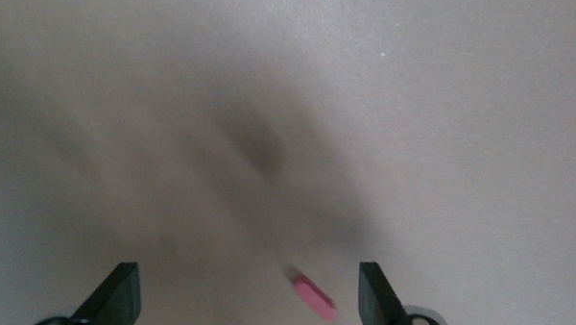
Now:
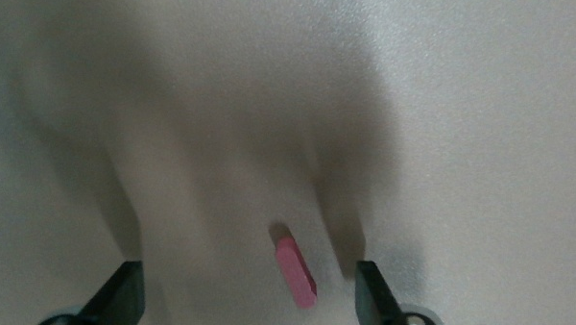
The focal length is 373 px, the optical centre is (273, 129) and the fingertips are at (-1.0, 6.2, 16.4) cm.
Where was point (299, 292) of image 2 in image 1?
[320, 311]
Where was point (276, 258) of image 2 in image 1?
[296, 293]
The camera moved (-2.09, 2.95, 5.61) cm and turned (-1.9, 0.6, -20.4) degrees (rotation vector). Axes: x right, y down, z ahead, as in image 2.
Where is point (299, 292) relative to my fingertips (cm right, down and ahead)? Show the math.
In image 1: (320, 311)
Lens distortion: small
Without the rotation = (320, 311) rotated by (1.9, -0.6, 20.4) degrees = (252, 300)
Disparity in x = 252 - 299 = -47 px
Pixels from centre = 252 - 273 = -21 px
Depth = (focal length · move right - pixels from centre · move ahead) / disparity = (373 · (-2.09) - (-21) · 5.61) / (-47) = (-779.57 - (-117.81)) / (-47) = -661.76 / (-47) = 14.1 cm
Right of the camera = (x - centre x) · depth / focal length = (299 - 273) · 14.1 / 373 = 1.0 cm
Down from the camera = (y - centre y) · depth / focal length = (292 - 129) · 14.1 / 373 = 6.2 cm
Offset = (right, down, depth) - fingertips = (1.0, 6.2, 14.1) - (-1.0, 6.2, 16.4) = (2.0, 0.0, -2.3) cm
Between the fingers? maybe
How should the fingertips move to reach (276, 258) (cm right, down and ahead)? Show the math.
In image 1: (296, 293)
Lens distortion: small
Without the rotation = (296, 293) rotated by (1.9, -0.6, 20.4) degrees = (236, 276)
Disparity in x = 236 - 276 = -40 px
Pixels from centre = 236 - 273 = -37 px
Depth = (focal length · move right - pixels from centre · move ahead) / disparity = (373 · (-2.09) - (-37) · 5.61) / (-40) = (-779.57 - (-207.57)) / (-40) = -572 / (-40) = 14.3 cm
Right of the camera = (x - centre x) · depth / focal length = (276 - 273) · 14.3 / 373 = 0.1 cm
Down from the camera = (y - centre y) · depth / focal length = (258 - 129) · 14.3 / 373 = 4.9 cm
Offset = (right, down, depth) - fingertips = (0.1, 4.9, 14.3) - (-1.0, 6.2, 16.4) = (1.1, -1.3, -2.1) cm
Between the fingers? maybe
